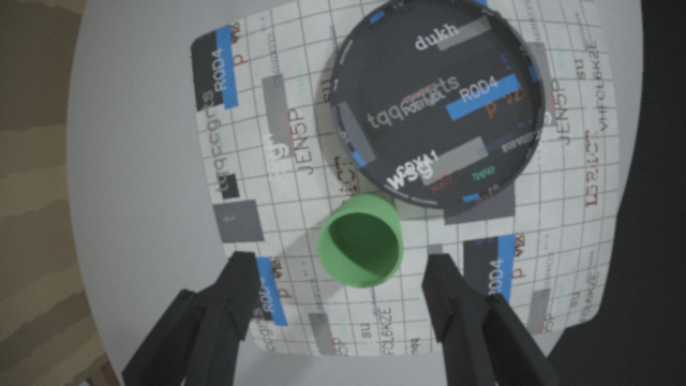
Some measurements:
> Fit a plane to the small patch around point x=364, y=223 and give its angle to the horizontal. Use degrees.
approx. 0°
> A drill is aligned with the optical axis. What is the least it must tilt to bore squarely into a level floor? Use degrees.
approx. 16°
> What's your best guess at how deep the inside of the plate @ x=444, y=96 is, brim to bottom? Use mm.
approx. 10 millimeters
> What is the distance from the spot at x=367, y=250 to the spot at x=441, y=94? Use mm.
approx. 123 millimeters
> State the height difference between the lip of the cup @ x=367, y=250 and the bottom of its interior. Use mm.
approx. 45 millimeters
